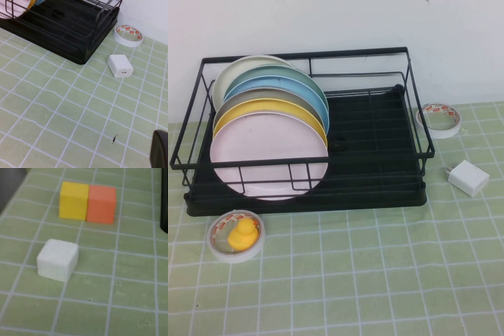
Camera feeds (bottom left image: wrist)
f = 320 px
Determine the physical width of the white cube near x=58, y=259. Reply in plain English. My estimate is 37 millimeters.
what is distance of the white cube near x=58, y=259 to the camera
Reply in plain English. About 294 millimeters.
